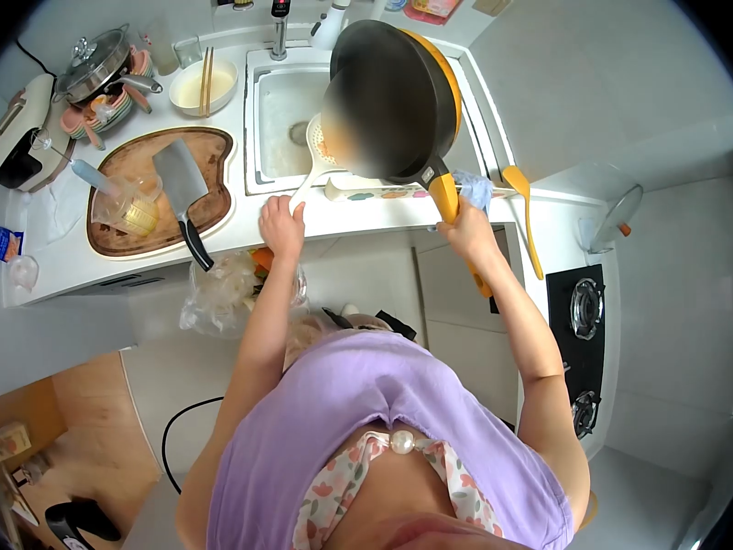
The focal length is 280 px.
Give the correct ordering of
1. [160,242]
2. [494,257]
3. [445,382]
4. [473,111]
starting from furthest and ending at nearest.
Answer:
[473,111], [160,242], [494,257], [445,382]

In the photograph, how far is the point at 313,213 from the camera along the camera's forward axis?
54.7 cm

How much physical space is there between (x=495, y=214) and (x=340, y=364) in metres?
0.612

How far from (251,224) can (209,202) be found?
0.097 m

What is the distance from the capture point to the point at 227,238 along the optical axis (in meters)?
0.487

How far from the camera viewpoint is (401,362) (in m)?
0.318

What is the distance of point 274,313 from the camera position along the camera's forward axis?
422mm

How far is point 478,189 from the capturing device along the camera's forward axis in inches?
22.07

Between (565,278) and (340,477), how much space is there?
0.949 m

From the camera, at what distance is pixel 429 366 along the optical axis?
30.8 cm

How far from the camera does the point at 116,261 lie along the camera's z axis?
0.422 metres

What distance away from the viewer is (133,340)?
3.360ft

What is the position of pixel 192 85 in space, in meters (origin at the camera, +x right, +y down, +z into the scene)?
(-0.362, -0.414, 0.414)

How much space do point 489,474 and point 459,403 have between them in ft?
0.290

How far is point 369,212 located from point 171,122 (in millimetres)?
506

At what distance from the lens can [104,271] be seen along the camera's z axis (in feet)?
1.395

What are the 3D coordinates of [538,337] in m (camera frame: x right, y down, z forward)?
(0.243, 0.083, 0.338)

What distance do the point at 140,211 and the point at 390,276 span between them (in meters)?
1.192

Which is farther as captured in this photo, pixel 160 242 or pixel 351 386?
pixel 160 242

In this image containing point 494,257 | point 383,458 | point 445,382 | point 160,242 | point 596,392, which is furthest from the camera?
point 596,392

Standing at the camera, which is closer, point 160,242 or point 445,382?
point 445,382

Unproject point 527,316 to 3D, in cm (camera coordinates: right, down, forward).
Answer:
(22.3, 5.3, 34.2)

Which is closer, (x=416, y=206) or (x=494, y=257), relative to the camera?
(x=494, y=257)
